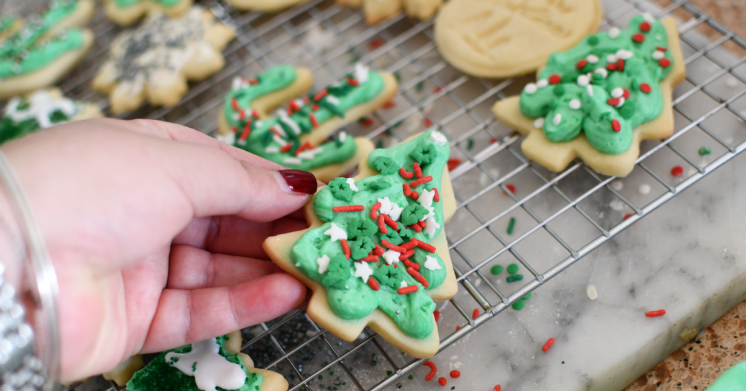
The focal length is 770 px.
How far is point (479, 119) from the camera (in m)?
0.37
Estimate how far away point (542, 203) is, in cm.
33.5
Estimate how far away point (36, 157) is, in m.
0.24
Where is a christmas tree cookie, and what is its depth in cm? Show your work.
Location: (378, 246)
Edge pixels: (349, 340), (414, 137)
Size in pixels = √((414 - 349)² + (340 - 137)²) = 213 px
Actual size ≈ 7.8 cm
Distance from the camera = focal length · actual size / size in pixels = 770 · 7.8 / 213 = 28.2 cm
